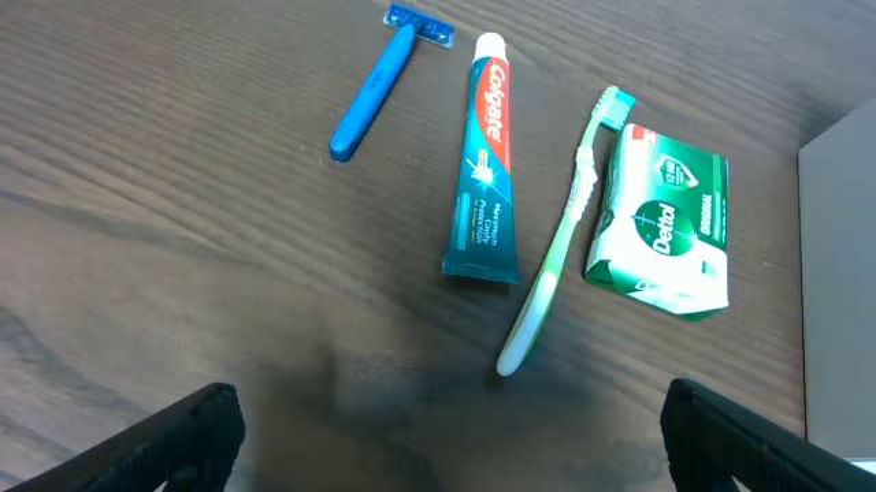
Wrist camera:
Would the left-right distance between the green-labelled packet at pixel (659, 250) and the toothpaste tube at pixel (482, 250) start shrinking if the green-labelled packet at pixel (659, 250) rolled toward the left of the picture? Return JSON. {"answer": "yes"}
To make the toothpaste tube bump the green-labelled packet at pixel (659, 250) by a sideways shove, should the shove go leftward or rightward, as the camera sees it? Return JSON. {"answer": "rightward"}
